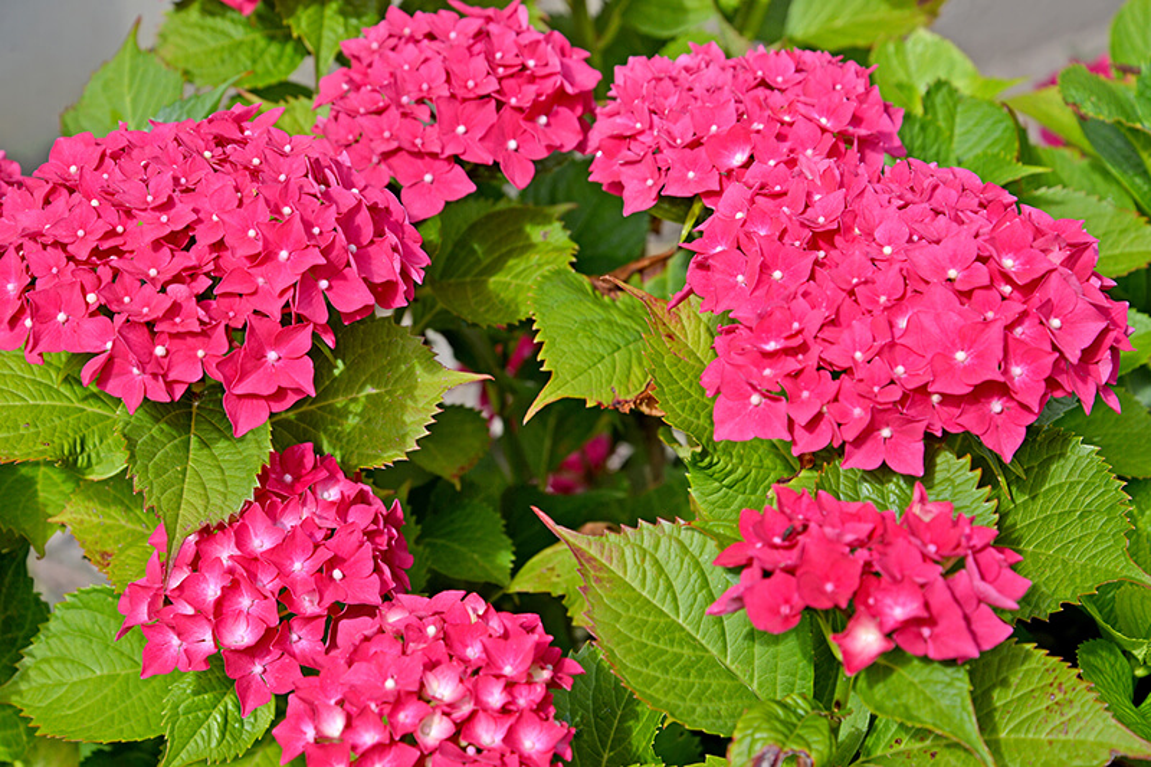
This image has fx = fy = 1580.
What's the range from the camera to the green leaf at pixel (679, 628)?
0.615 meters
